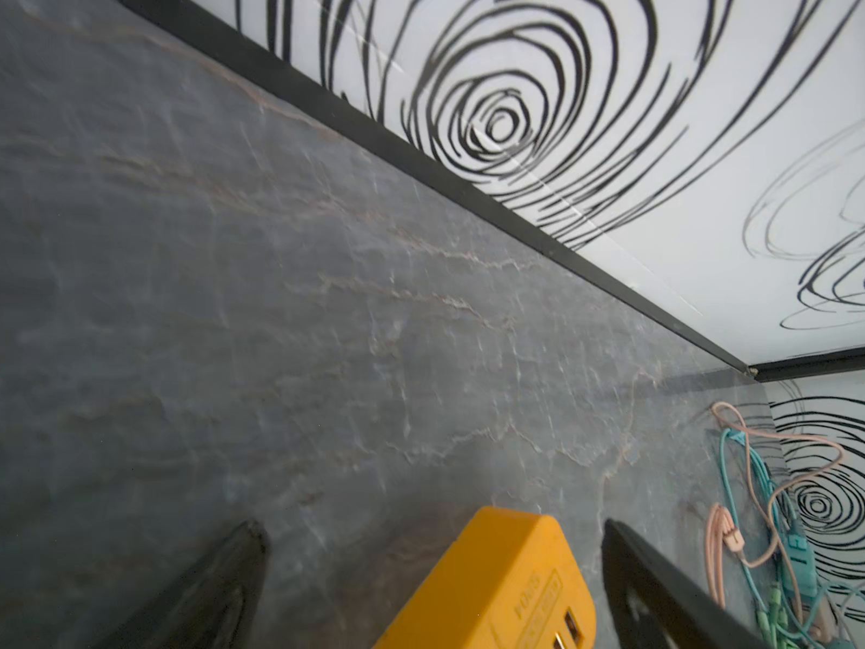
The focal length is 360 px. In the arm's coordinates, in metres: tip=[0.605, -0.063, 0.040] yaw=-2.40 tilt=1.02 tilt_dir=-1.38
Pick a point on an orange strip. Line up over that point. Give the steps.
Orange strip: pixel (492, 584)
Spot straight below the gripper: (363, 526)
Error right in the image ≈ 0.028 m
Error up in the image ≈ -0.015 m
Image right, in the arm's axes = (cos(yaw), sin(yaw)) = (cos(-2.40), sin(-2.40)) = (-0.737, -0.675)
Image up, in the arm's axes = (-sin(yaw), cos(yaw)) = (0.675, -0.737)
Move = error right × image right + error up × image up = 0.028 × (-0.737, -0.675) + (-0.015) × (0.675, -0.737) = (-0.031, -0.008) m
Goal = tip + move = (0.605, -0.063) + (-0.031, -0.008) = (0.574, -0.071) m
Distance to move = √((-0.031)² + (-0.008)²) = 0.032 m
Lined up to begin with (within 0.02 m)? 0.032 ≥ 0.02, so no
